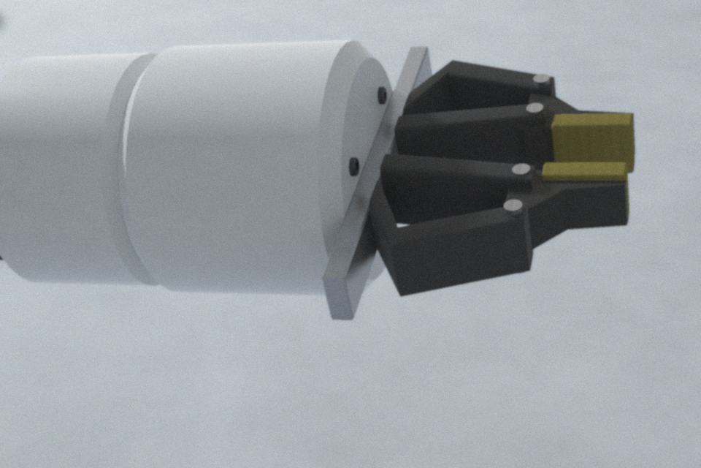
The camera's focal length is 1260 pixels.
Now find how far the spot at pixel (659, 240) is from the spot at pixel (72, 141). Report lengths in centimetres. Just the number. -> 36.9
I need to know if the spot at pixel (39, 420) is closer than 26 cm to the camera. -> no
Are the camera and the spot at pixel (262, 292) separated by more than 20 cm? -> yes
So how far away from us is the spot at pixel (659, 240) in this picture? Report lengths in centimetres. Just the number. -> 62.5
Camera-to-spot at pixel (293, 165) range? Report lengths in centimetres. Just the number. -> 31.5
